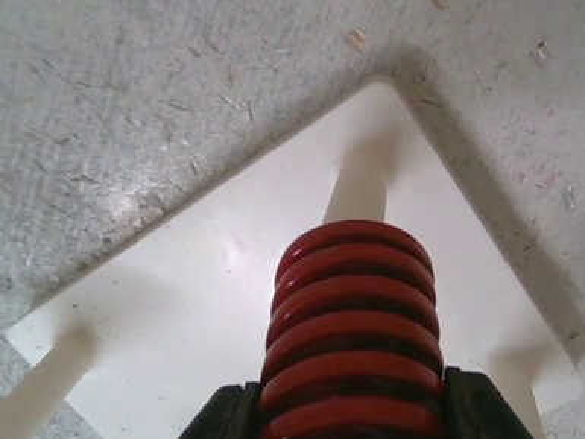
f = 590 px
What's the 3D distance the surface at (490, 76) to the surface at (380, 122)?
Somewhere around 1.3 inches.
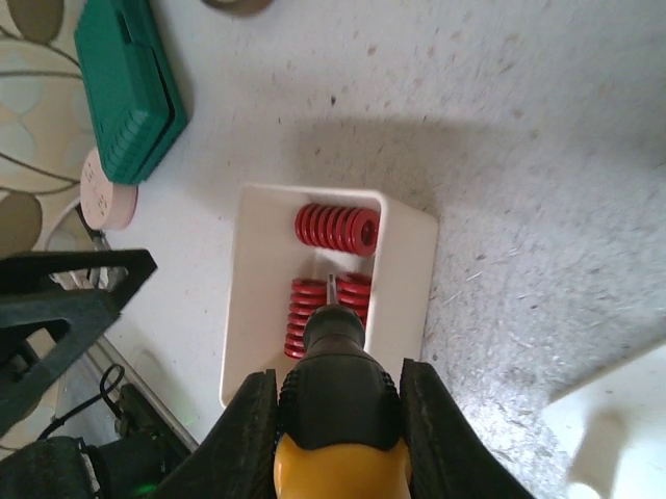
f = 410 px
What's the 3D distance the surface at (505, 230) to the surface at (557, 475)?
Somewhere around 4.9 inches.
